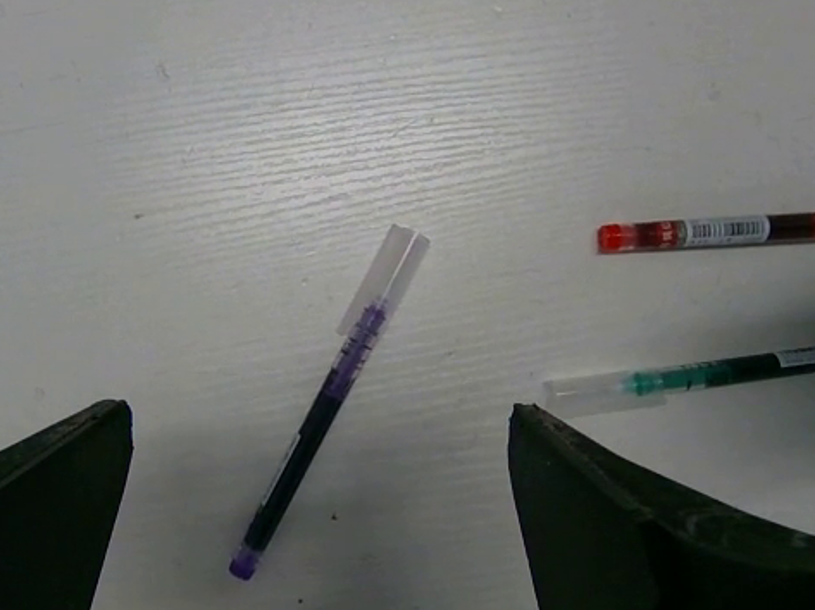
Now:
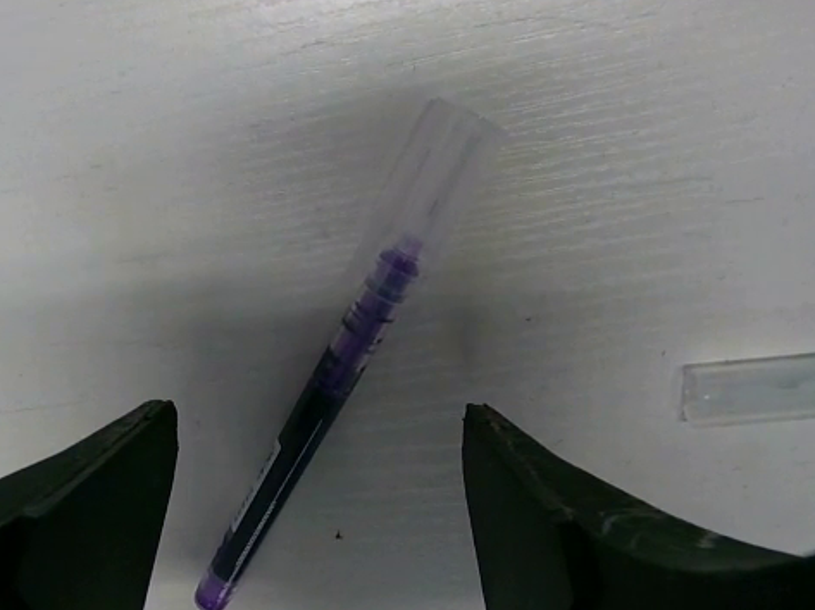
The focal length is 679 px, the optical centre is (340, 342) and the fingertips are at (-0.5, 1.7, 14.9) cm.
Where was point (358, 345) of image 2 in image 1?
[351, 363]
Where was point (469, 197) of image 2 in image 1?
[412, 278]
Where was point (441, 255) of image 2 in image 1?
[396, 313]
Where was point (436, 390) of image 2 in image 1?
[394, 403]
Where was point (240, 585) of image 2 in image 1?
[264, 555]
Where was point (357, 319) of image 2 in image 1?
[351, 347]
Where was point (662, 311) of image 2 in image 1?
[526, 347]
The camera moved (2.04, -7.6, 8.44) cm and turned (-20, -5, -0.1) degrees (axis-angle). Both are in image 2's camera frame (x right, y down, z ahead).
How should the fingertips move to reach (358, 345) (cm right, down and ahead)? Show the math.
Match in image 1: (351, 363)
Lens distortion: small
Without the rotation = (351, 363) rotated by (20, 5, 0.1) degrees = (413, 118)
Shift in y = 118 - 345 = -227 px
Pixels from centre = 118 - 342 = -224 px
Depth = (focal length * move down - pixels from centre * move ahead) / shift = (679 * (-7.6) - (-224) * 8.44) / (-227) = (-5160.4 - (-1890.56)) / (-227) = -3269.84 / (-227) = 14.4 cm
Right of the camera = (x - centre x) * depth / focal length = (358 - 340) * 14.4 / 679 = 0.4 cm
Down from the camera = (y - centre y) * depth / focal length = (345 - 342) * 14.4 / 679 = 0.1 cm
Offset = (right, down, depth) - fingertips = (0.4, 0.1, 14.4) - (-0.5, 1.7, 14.9) = (0.9, -1.6, -0.5) cm
Is that point where the fingertips would close? maybe
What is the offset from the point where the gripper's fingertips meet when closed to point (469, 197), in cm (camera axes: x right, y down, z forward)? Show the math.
Match in image 1: (412, 278)
Lens distortion: small
Without the rotation = (412, 278) rotated by (20, 5, 0.1) degrees = (484, 17)
Shift in y = 17 - 197 = -180 px
Pixels from centre = 17 - 342 = -325 px
Depth = (focal length * move down - pixels from centre * move ahead) / shift = (679 * (-7.6) - (-325) * 8.44) / (-180) = (-5160.4 - (-2743)) / (-180) = -2417.4 / (-180) = 13.4 cm
Right of the camera = (x - centre x) * depth / focal length = (469 - 340) * 13.4 / 679 = 2.5 cm
Down from the camera = (y - centre y) * depth / focal length = (197 - 342) * 13.4 / 679 = -2.9 cm
Offset = (right, down, depth) - fingertips = (2.5, -2.9, 13.4) - (-0.5, 1.7, 14.9) = (3.0, -4.6, -1.5) cm
Is that point where the fingertips would close? no
